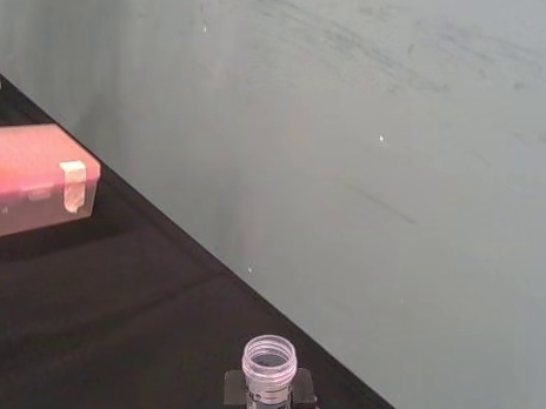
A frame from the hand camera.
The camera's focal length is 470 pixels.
Tell me how far into the scene the spot at [438, 26] sits, measured from the camera. Measure in centimetres. Leave out the unit.
=> 59.6
Where along the depth axis is the spot at [267, 376], counting from the camera in centimetres? Leave out the unit.
=> 14.2
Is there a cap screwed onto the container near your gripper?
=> No, it's open.
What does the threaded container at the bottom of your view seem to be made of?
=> Clear plastic
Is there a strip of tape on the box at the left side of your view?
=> Yes, there is.
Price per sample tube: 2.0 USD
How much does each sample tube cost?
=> Each sample tube costs 2.0 USD.
Is it the test tube @ [268, 391] or the spot at [259, 220] that's closer to the camera?
=> test tube @ [268, 391]
Say how far the test tube @ [268, 391] is from the spot at [47, 51]. Measure in centimetres. Leave out the unit.
=> 124.1
